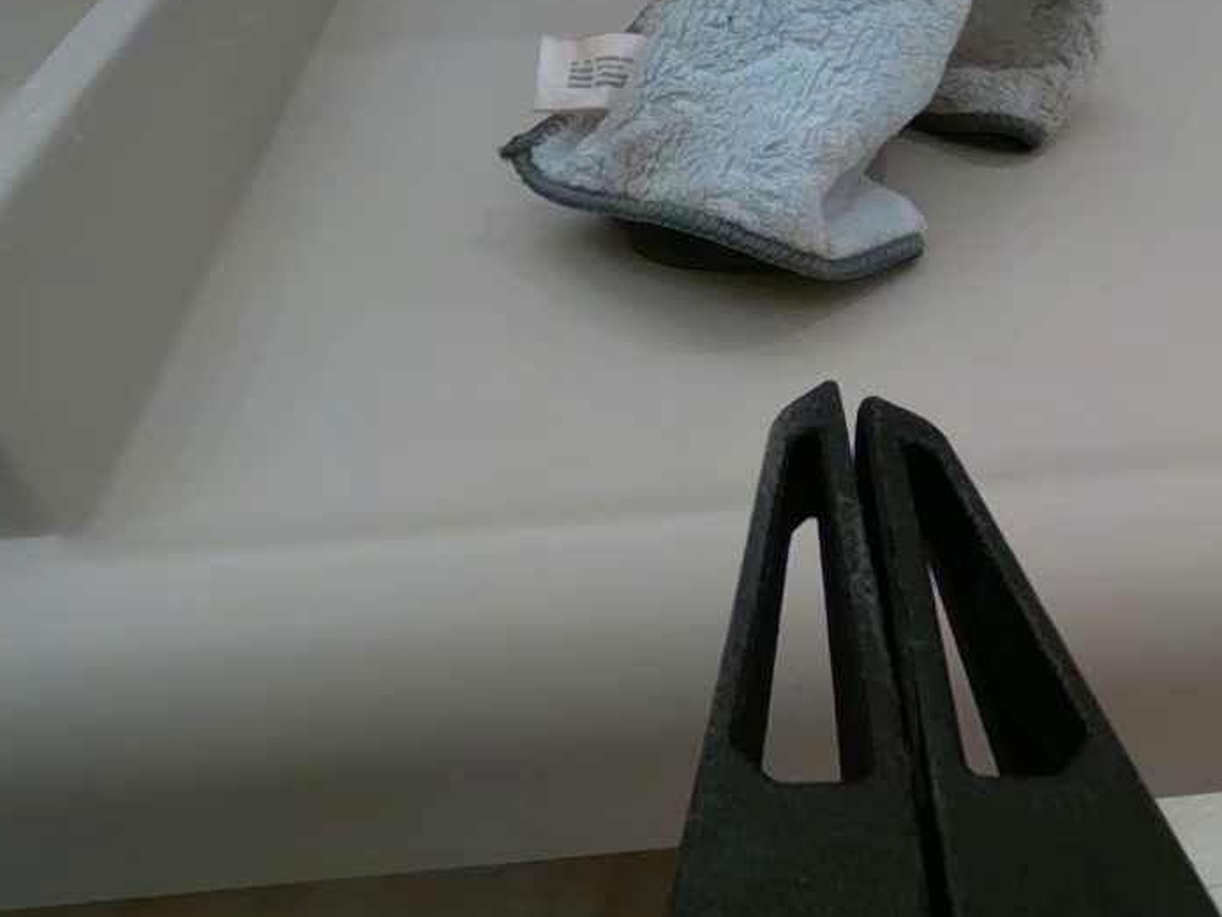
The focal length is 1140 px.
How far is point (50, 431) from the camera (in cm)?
22.0
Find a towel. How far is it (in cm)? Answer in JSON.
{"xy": [887, 7], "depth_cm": 25.9}
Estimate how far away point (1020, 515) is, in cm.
21.4
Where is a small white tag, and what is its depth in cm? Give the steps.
Position in the image: (582, 60)
Edge pixels: (538, 73), (630, 73)
Span in the image = 630 − 538 = 92 px
True span ≈ 2.4 cm
Depth = focal length × true span / span in the image = 1140 × 2.4 / 92 = 29.7 cm
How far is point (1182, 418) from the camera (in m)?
0.239
